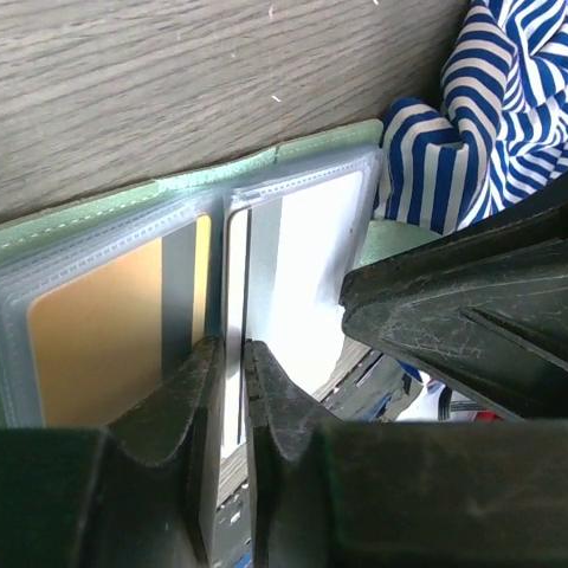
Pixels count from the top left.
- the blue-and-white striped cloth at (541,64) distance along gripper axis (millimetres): 131
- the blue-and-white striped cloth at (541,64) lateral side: right
